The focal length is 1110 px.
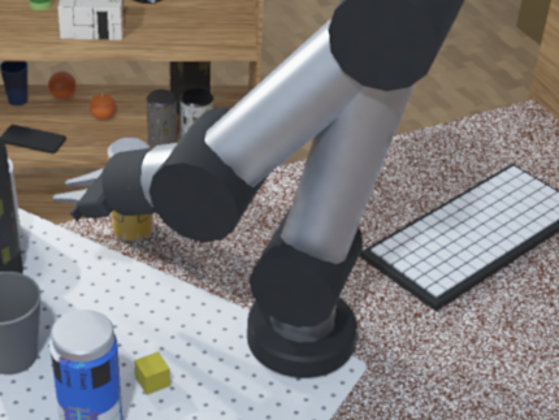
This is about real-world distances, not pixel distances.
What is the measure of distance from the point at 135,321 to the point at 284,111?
398 mm

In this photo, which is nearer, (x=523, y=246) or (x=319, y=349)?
(x=319, y=349)

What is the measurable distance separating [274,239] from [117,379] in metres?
0.233

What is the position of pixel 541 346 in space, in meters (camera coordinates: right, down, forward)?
(0.310, 0.162, 1.342)

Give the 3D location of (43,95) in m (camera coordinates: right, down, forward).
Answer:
(-0.560, -0.273, 2.631)

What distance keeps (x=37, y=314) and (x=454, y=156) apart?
690mm

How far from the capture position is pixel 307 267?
117.9 centimetres

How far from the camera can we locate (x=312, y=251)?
46.66 inches

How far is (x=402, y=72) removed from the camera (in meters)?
1.002

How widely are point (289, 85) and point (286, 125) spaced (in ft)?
0.129

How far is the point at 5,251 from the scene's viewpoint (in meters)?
1.335

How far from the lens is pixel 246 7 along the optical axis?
2.446 meters

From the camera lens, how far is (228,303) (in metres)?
1.369

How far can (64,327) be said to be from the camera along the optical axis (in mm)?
1110

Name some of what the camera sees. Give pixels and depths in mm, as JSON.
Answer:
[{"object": "cube", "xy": [152, 372], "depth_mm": 1232}]

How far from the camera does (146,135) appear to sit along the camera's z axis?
2.521 metres
